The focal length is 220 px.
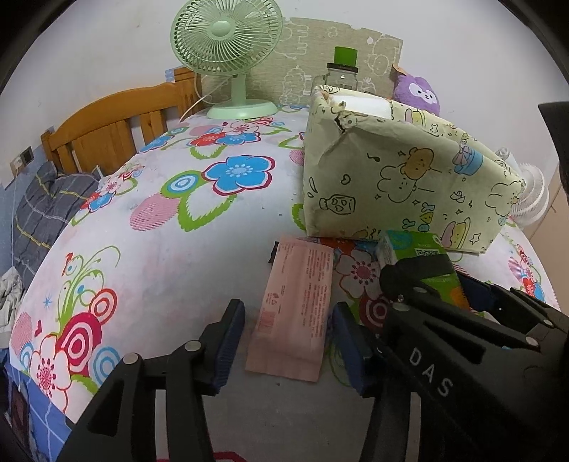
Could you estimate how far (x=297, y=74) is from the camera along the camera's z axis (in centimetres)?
45.5

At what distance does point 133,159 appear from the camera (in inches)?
10.85

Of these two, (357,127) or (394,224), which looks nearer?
(357,127)

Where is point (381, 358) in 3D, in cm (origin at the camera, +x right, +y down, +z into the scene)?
(3.4, 4.0, 6.6)

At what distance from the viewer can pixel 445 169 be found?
0.349 ft

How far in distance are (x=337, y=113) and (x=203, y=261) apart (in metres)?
0.128

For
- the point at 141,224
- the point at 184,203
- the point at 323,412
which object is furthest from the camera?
the point at 184,203

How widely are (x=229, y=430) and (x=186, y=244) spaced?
0.438 feet

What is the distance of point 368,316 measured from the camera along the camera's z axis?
0.416 feet

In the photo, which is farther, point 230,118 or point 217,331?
point 230,118

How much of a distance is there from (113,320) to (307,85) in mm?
644

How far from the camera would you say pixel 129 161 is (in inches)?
10.66

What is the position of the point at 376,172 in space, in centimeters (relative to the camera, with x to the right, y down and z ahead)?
(5.3, -4.4, 11.5)

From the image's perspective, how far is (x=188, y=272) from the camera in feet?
0.466

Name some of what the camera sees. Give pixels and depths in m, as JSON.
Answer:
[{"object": "pink packet", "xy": [294, 309], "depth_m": 0.125}, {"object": "flowered bedsheet", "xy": [149, 256], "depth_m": 0.148}]

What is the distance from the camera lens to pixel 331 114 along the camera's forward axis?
0.095 meters

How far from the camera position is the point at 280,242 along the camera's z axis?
0.510ft

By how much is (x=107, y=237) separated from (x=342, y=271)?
214 mm
